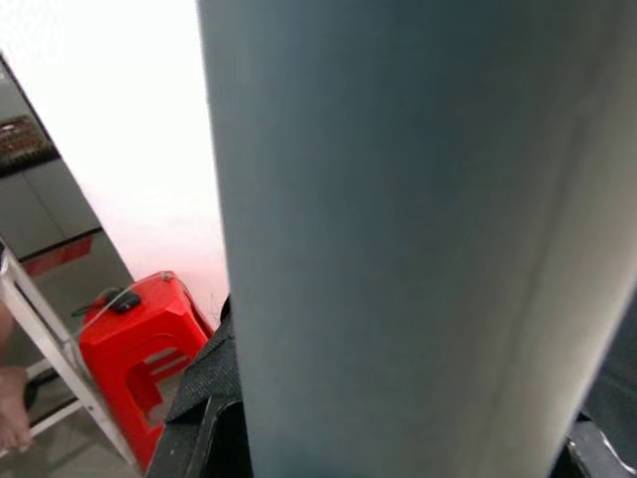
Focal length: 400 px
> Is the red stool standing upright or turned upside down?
The red stool is standing upright, with its seat at the top.
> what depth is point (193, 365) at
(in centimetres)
7.7
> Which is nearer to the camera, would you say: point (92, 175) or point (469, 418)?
point (469, 418)
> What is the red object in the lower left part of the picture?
It is a red plastic stool.
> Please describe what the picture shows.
The picture shows a large, smooth grey surface close to the camera, with parts of a black gripper at the lower edge and, to the left, a white surface, a red plastic stool holding a small black object, a pale metal frame and part of a person.
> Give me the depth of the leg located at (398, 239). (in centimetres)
4.5
